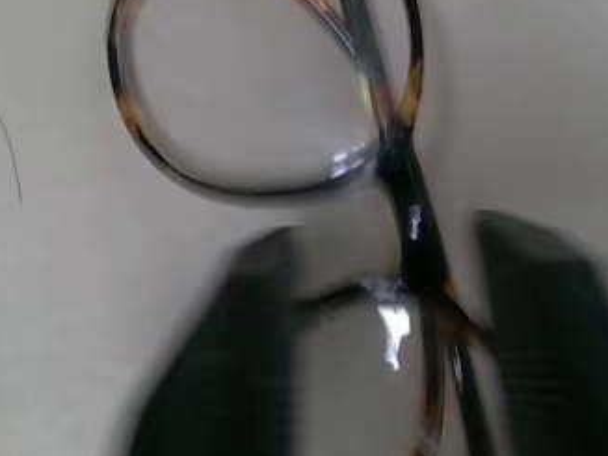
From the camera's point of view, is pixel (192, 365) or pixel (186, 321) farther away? pixel (186, 321)
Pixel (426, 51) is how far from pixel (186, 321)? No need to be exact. 6 cm
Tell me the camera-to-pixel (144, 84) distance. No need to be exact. 11 cm
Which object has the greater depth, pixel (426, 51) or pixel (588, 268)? pixel (426, 51)
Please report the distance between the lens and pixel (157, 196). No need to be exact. 11 cm
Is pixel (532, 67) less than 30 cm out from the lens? yes
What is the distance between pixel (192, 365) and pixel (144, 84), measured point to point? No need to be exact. 5 cm
